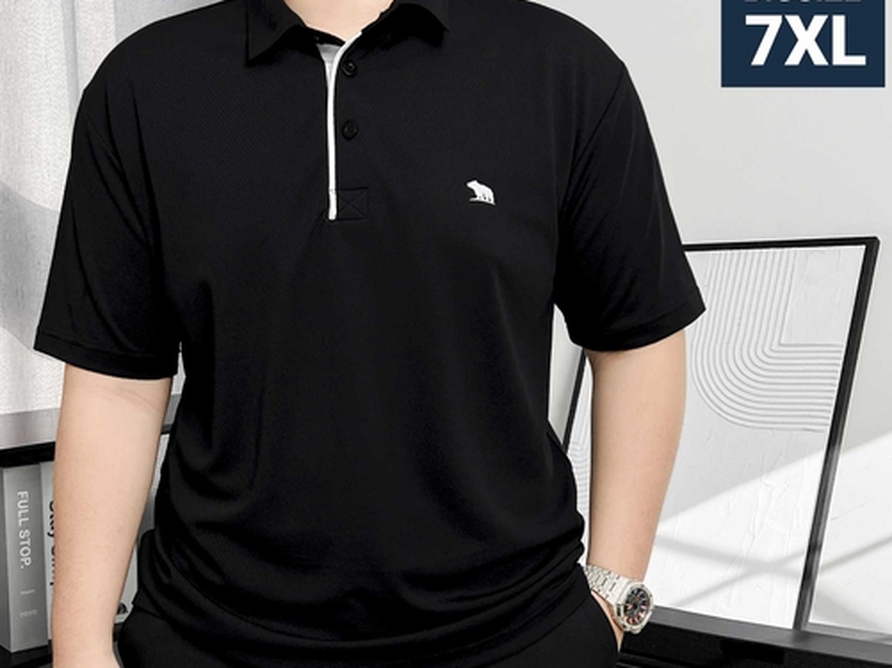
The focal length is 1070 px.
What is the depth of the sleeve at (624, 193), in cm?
101.0
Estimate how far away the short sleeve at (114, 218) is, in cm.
101.0
